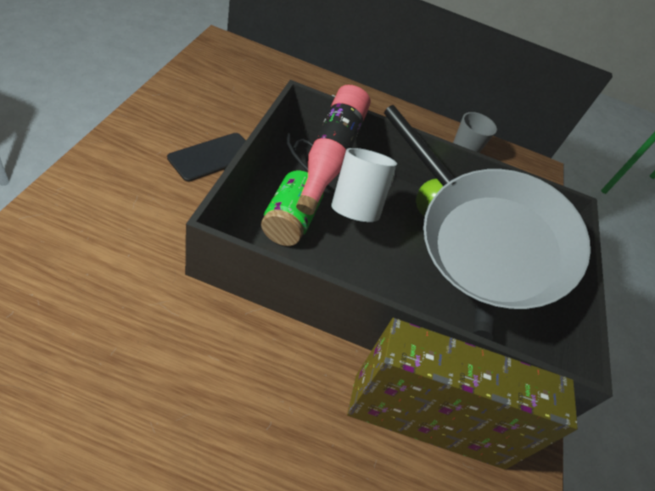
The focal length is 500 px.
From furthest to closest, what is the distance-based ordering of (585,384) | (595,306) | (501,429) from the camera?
(595,306)
(585,384)
(501,429)

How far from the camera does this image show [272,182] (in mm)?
915

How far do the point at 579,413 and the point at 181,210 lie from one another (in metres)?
0.673

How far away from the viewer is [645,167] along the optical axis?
98.75 inches

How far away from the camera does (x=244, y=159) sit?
0.792 meters

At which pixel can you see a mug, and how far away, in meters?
(363, 184), 0.751 meters

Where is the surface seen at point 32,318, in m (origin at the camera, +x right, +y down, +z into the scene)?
(-0.392, 0.097, 0.662)

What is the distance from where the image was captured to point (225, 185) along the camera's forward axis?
2.434ft

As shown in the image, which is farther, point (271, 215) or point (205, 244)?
point (271, 215)

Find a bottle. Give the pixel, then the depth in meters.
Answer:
(333, 143), 0.792 meters

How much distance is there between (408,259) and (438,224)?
0.102 meters

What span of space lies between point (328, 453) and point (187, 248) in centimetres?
33.5

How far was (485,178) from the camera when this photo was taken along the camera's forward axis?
2.661 ft

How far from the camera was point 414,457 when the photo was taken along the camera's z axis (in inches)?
26.13

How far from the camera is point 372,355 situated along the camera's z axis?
2.109 ft

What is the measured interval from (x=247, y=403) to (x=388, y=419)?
0.185m

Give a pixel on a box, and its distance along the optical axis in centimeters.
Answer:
(461, 397), 56.7 centimeters

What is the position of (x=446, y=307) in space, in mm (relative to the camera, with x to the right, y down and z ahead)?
(196, 102, 828)

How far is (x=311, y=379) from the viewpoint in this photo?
699mm

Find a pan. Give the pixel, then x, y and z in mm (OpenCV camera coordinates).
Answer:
[501,232], at (275, -20, 795)

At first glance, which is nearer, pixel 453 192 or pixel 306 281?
pixel 306 281
